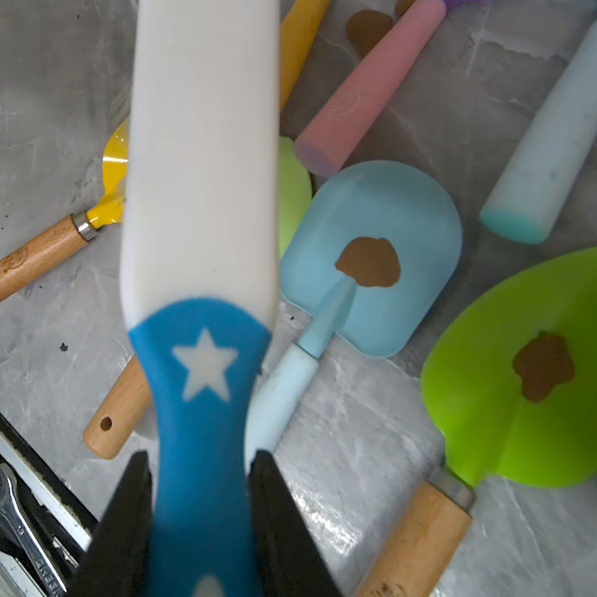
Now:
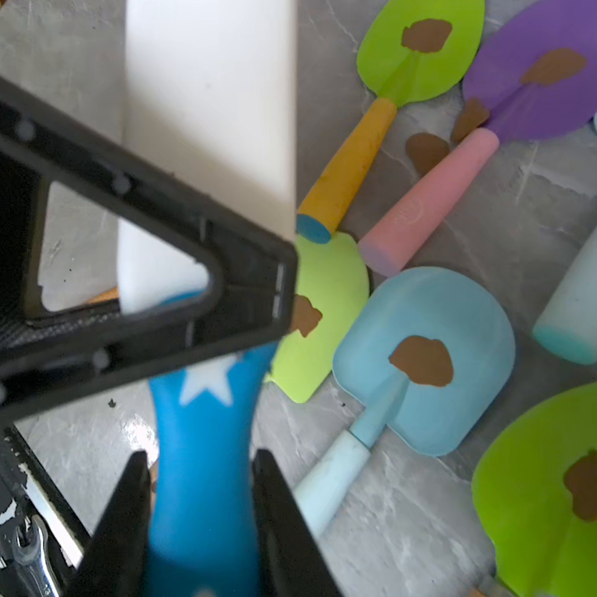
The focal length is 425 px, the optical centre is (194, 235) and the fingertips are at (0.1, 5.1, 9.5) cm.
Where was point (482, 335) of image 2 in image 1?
[428, 227]
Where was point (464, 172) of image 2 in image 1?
[407, 48]
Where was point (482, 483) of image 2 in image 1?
[431, 378]
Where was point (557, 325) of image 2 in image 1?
[505, 206]
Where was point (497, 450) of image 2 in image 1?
[446, 343]
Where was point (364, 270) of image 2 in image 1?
[305, 174]
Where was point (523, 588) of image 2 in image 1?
[471, 474]
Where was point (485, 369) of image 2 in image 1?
[432, 262]
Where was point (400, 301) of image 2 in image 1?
[343, 202]
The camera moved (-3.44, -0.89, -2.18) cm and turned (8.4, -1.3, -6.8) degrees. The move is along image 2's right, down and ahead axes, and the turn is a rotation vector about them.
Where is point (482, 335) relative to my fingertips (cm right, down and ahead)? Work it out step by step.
Same point in image 1: (428, 227)
Lens distortion: small
Without the rotation = (428, 227) rotated by (-8.4, 1.3, 6.8) degrees = (439, 319)
Disparity in x = 439 - 482 = -43 px
Pixels from centre = 439 - 194 = 245 px
Depth = (focal length × move right - pixels from centre × move ahead) / disparity = (425 × (-3.44) - 245 × (-2.18)) / (-43) = (-1462 - (-534.1)) / (-43) = -927.9 / (-43) = 21.6 cm
Right of the camera ≈ 14.7 cm
Down from the camera ≈ 4.8 cm
From the fingertips = (right, down, depth) - fingertips = (14.7, 4.8, 21.6) - (0.1, 5.1, 9.5) = (14.6, -0.3, 12.1) cm
If I closed now, would that point be between the fingertips? no
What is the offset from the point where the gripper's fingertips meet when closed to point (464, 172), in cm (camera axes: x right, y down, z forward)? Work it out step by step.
Same point in image 1: (407, 48)
Lens distortion: small
Without the rotation = (407, 48) rotated by (-8.4, 1.3, 6.8) degrees = (425, 142)
Disparity in x = 425 - 464 = -39 px
Pixels from centre = 425 - 194 = 231 px
Depth = (focal length × move right - pixels from centre × move ahead) / disparity = (425 × (-3.44) - 231 × (-2.18)) / (-39) = (-1462 - (-503.58)) / (-39) = -958.42 / (-39) = 24.6 cm
Right of the camera ≈ 15.7 cm
Down from the camera ≈ -3.4 cm
From the fingertips = (right, down, depth) - fingertips = (15.7, -3.4, 24.6) - (0.1, 5.1, 9.5) = (15.6, -8.5, 15.1) cm
If I closed now, would that point be between the fingertips? no
